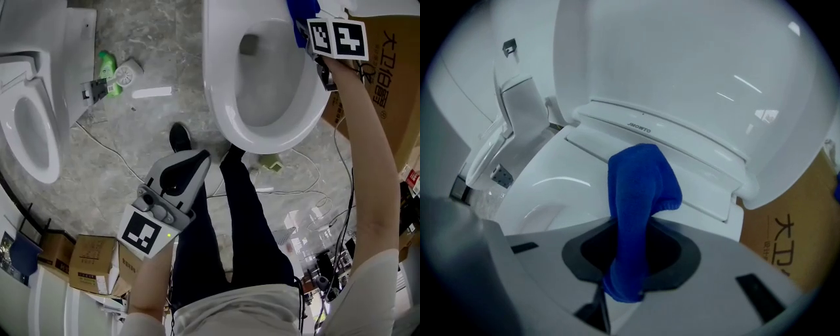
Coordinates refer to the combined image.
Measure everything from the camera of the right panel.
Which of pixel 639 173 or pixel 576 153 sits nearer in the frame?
pixel 639 173

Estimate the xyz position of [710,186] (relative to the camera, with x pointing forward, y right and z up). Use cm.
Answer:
(11.5, 11.0, -2.5)

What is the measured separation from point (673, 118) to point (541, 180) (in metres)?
0.230

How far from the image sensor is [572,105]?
0.171m

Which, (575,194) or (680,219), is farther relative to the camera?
(575,194)

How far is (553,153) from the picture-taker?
152 mm

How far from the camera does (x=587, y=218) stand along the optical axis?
0.127 m

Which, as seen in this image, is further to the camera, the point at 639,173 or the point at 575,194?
the point at 575,194

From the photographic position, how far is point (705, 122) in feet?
0.358

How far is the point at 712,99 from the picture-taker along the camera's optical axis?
86 millimetres

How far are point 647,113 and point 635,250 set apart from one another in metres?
0.179

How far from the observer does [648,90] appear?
0.121 metres

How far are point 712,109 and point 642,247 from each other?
0.180 meters

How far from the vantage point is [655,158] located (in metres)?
0.108

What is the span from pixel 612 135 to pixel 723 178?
0.178 meters

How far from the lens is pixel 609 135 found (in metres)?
0.162

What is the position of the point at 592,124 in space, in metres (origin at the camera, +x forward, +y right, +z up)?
(0.167, -0.073, 0.082)
